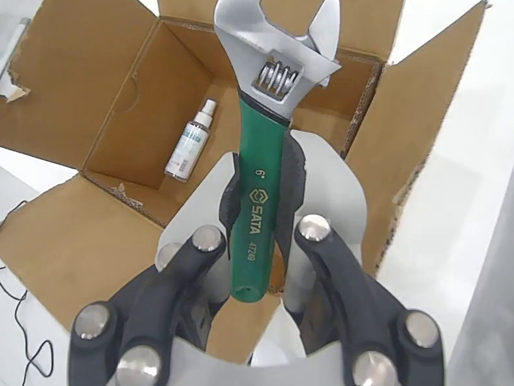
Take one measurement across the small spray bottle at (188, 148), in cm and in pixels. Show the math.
Physical span ≈ 13.9 cm
Opposite edges: (174, 178), (212, 100)
Span in the image = √((212 − 174)² + (178 − 100)²) = 87 px
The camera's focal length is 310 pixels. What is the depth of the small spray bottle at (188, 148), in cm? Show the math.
Distance = focal length × physical span ÷ span in the image = 310 × 13.9 ÷ 87 = 49.5 cm
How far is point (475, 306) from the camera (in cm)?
82.1
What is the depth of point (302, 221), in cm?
8.9
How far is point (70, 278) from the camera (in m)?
0.28
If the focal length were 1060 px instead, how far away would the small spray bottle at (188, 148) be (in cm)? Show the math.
Distance = focal length × physical span ÷ span in the image = 1060 × 13.9 ÷ 87 = 169.4 cm
